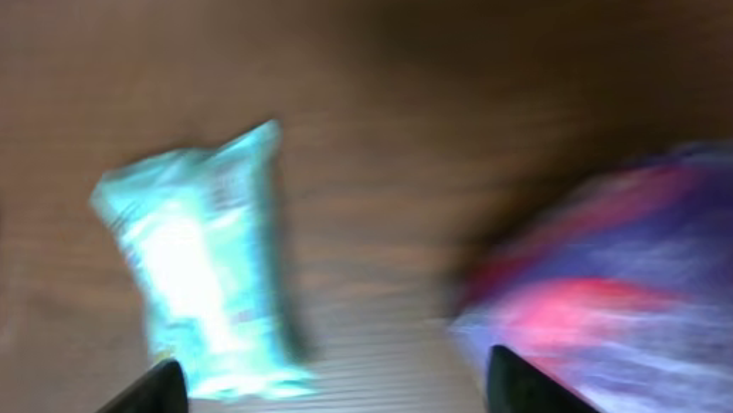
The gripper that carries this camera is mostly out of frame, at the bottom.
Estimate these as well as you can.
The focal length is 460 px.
How far does the TCP still need to travel forward to reach the level of the mint-green packet at x=182, y=205? Use inches. -> 4.6
Left of the end effector or right of it, where's the mint-green packet at x=182, y=205? -> left
